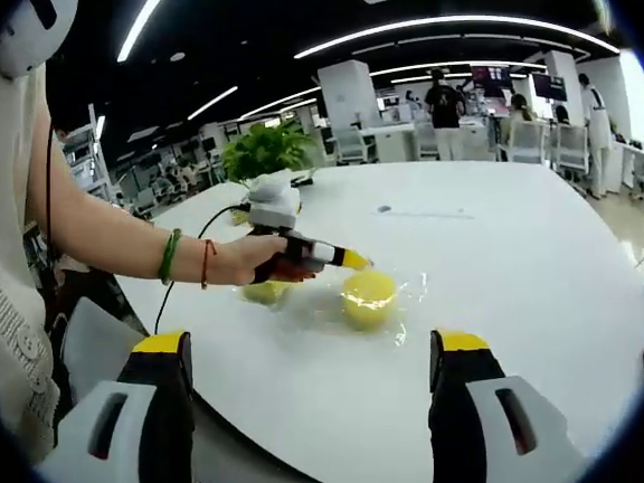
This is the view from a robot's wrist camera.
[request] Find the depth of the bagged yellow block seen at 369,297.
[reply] The camera sees the bagged yellow block seen at 369,297 at a depth of 30.2 cm.
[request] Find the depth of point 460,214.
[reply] The camera sees point 460,214 at a depth of 50.8 cm.
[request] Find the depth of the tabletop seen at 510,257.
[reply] The camera sees the tabletop seen at 510,257 at a depth of 32.7 cm.
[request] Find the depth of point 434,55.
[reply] The camera sees point 434,55 at a depth of 408.7 cm.
